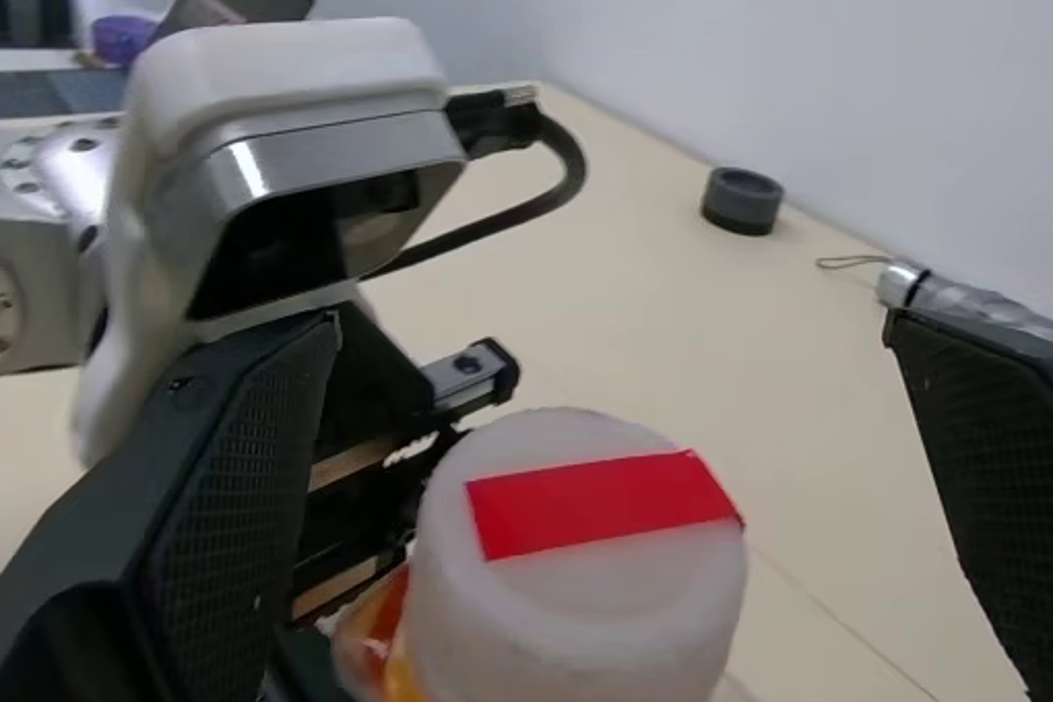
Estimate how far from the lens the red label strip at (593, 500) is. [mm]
I'd estimate 112 millimetres.
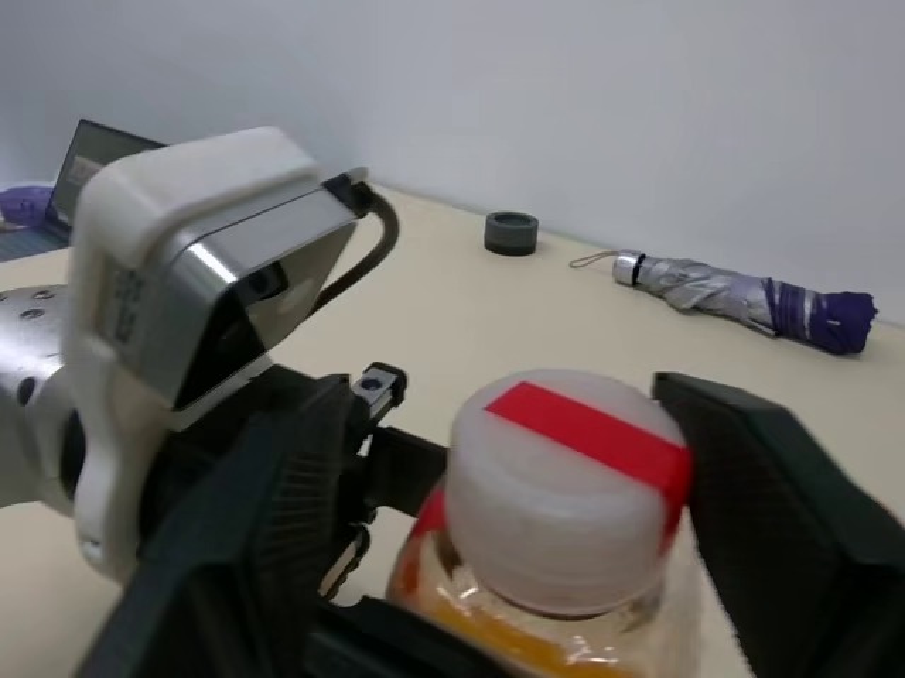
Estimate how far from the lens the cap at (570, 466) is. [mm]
I'd estimate 82 millimetres.
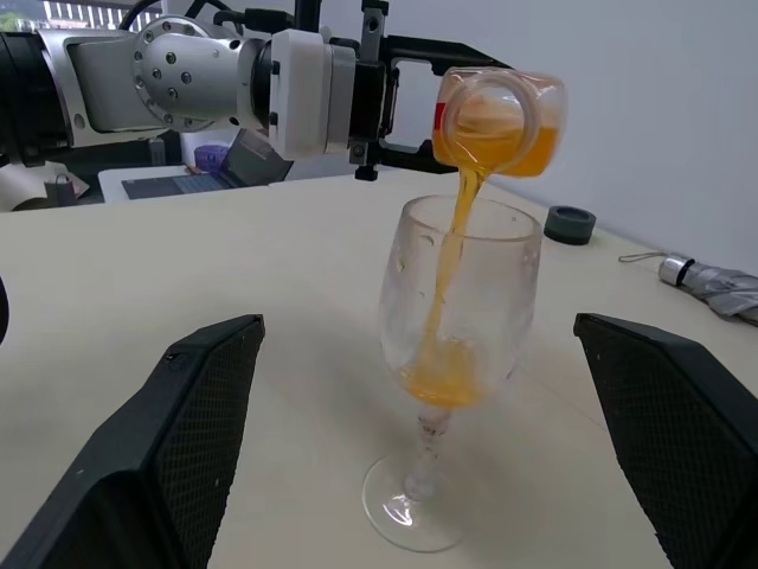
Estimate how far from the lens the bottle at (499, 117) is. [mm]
I'd estimate 192 millimetres.
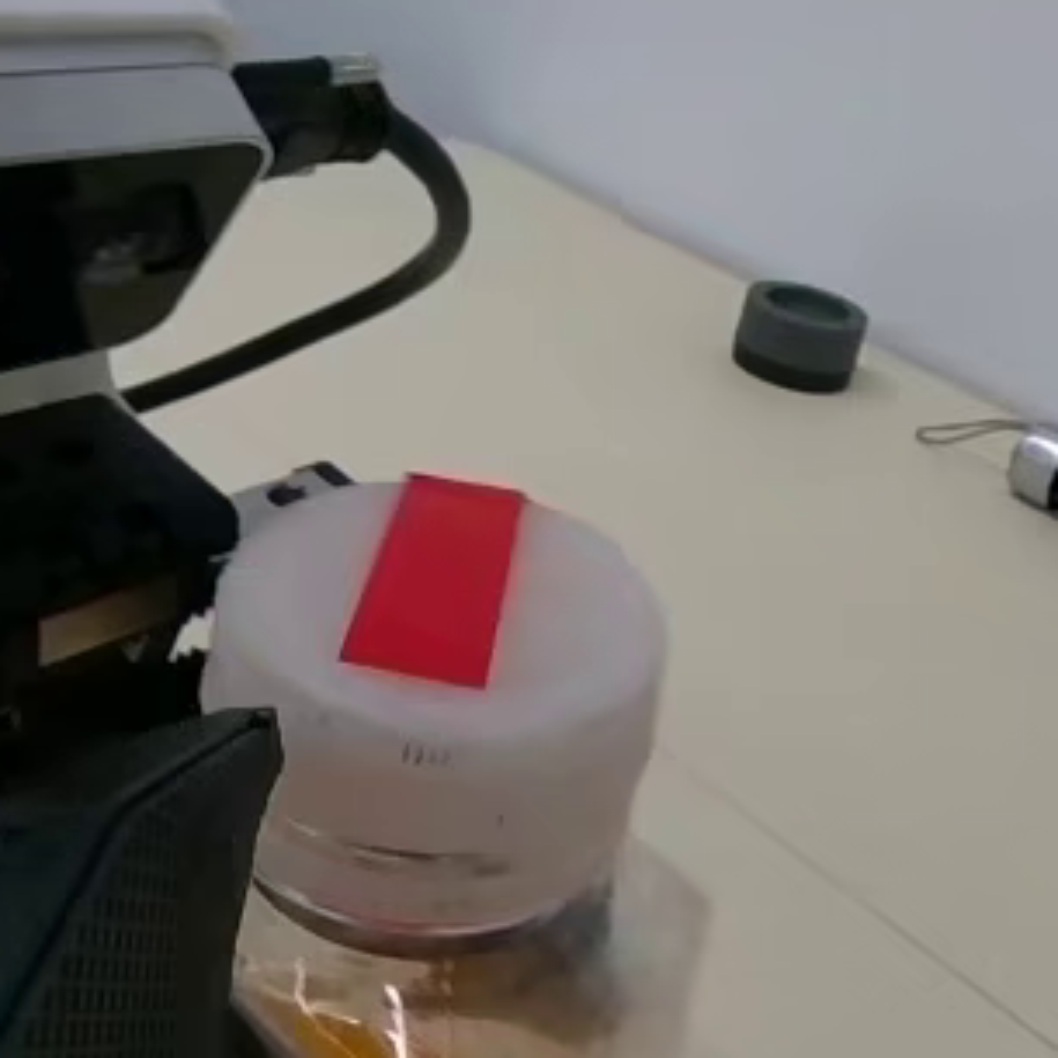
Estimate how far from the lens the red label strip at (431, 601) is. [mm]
I'd estimate 124 millimetres.
